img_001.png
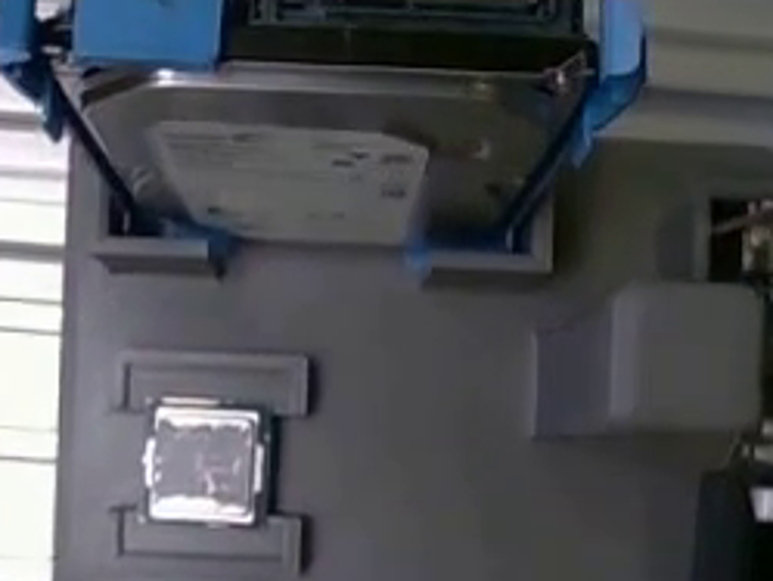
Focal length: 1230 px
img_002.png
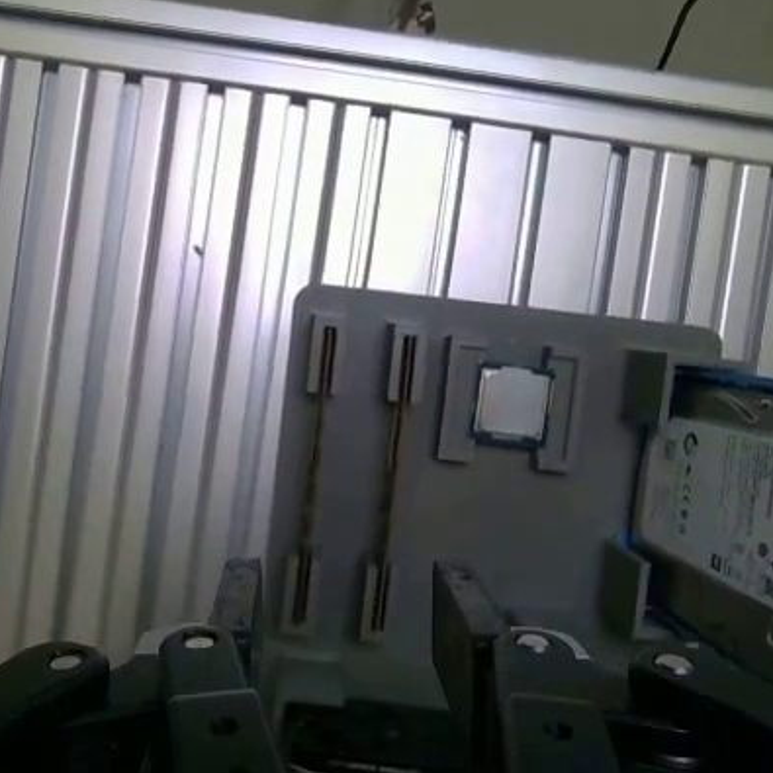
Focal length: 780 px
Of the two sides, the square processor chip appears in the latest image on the right.
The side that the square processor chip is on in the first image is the left.
